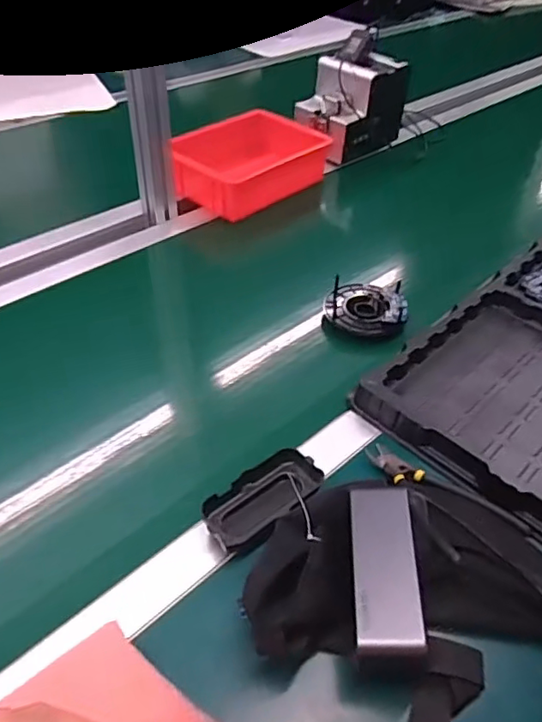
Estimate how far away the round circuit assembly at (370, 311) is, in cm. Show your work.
Endpoints: (322, 310), (408, 310)
Real span ≈ 10.8 cm
Span in pixels = 408 - 322 = 86 px
Focal length ≈ 570 px
Distance from the camera = focal length × real span / span in pixels = 570 × 10.8 / 86 = 71.6 cm
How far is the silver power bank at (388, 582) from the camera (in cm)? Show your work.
Endpoints: (384, 488), (391, 655)
Real span ≈ 12.1 cm
Span in pixels = √((391 - 384)² + (655 - 488)²) = 167 px
Distance from the camera = focal length × real span / span in pixels = 570 × 12.1 / 167 = 41.3 cm
